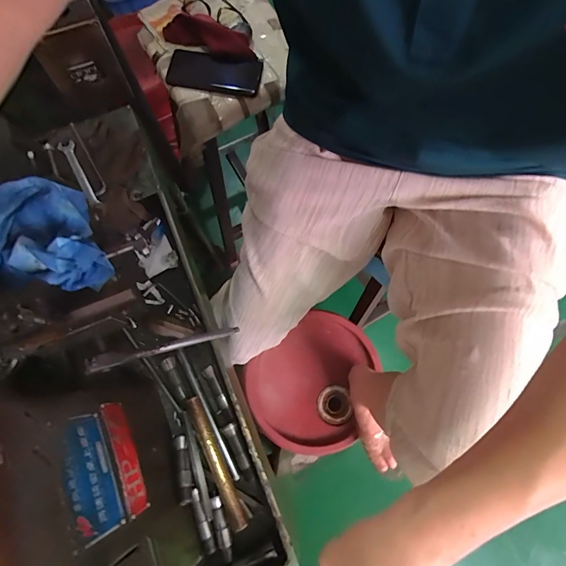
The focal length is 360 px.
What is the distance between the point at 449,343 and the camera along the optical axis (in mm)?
369

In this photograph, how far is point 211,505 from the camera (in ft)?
1.42

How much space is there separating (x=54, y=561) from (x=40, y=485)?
1.97 inches

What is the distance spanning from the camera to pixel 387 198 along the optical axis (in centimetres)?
41.4

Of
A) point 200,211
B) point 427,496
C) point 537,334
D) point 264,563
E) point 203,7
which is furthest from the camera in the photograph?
point 200,211

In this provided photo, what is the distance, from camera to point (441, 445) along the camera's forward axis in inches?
13.40

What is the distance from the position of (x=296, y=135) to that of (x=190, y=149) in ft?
0.94

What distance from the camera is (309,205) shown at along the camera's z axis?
0.45 metres

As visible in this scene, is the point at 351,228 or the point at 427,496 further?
the point at 351,228

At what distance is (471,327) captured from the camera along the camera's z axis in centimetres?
35.7

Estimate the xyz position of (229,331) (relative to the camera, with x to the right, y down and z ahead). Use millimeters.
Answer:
(-74, 66, 489)

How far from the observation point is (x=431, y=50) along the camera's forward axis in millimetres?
205

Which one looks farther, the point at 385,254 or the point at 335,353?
the point at 335,353

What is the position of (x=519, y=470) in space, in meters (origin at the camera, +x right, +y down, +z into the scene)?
(0.123, 0.098, 0.186)

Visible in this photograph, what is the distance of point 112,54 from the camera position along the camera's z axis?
71.8 cm

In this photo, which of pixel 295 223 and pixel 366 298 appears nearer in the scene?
pixel 295 223

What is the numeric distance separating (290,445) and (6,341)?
0.60m

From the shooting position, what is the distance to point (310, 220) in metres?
0.45

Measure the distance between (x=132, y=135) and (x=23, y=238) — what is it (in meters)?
0.33

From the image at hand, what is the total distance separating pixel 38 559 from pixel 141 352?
0.20m

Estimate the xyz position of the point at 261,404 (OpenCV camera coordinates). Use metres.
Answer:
(-0.045, 0.255, 0.750)

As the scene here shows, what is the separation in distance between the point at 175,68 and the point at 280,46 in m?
0.20

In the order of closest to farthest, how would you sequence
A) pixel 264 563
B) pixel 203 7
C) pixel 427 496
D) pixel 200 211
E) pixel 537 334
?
pixel 427 496
pixel 537 334
pixel 264 563
pixel 203 7
pixel 200 211
